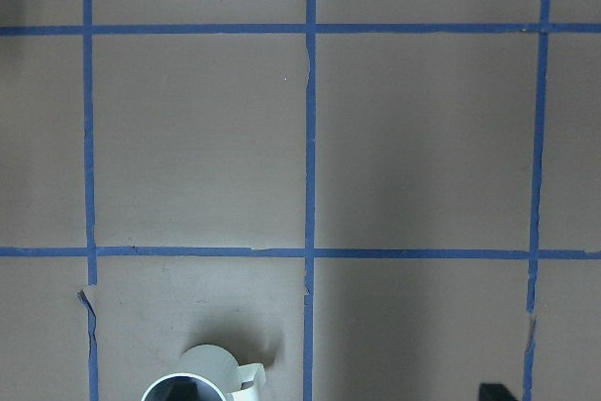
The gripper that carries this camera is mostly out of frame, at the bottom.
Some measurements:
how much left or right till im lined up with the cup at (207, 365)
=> 0.103 m to the left
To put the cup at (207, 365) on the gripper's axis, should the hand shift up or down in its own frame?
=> Down
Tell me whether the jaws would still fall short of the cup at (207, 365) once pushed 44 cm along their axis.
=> No
